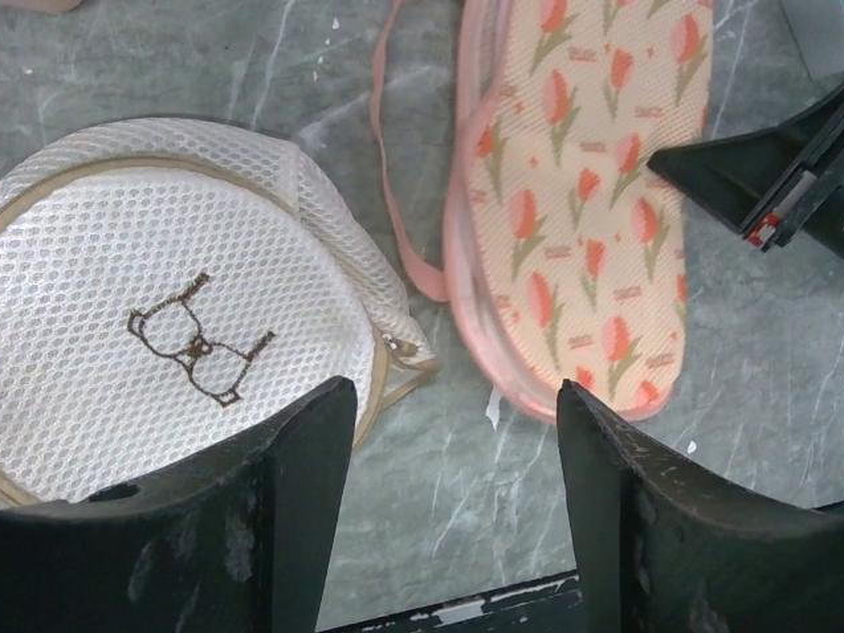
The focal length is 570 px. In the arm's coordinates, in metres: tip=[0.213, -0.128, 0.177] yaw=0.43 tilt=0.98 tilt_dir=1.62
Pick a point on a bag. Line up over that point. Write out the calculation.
Bag: pixel (172, 284)
Going straight down, the gripper lands at: (325, 356)
Gap right in the image ≈ -0.062 m
Gap up in the image ≈ 0.032 m
Image right, in the arm's axes = (cos(yaw), sin(yaw)) = (cos(0.43), sin(0.43)) = (0.909, 0.417)
Image up, in the arm's axes = (-sin(yaw), cos(yaw)) = (-0.417, 0.909)
Move = gap right × image right + gap up × image up = -0.062 × (0.909, 0.417) + 0.032 × (-0.417, 0.909) = (-0.070, 0.003) m
New position = tip + move = (0.213, -0.128) + (-0.070, 0.003) = (0.143, -0.125) m
Distance to move = √((-0.070)² + 0.003²) = 0.070 m
Lined up before the move (within 0.02 m)? 0.070 ≥ 0.02, so no
